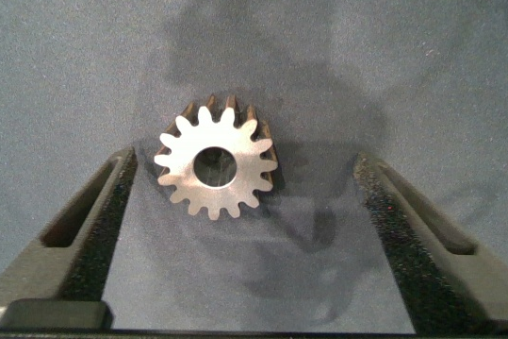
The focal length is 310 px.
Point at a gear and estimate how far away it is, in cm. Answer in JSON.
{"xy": [217, 168], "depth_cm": 11.9}
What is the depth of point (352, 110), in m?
0.121
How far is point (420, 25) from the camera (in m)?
0.108
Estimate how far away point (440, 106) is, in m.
0.119
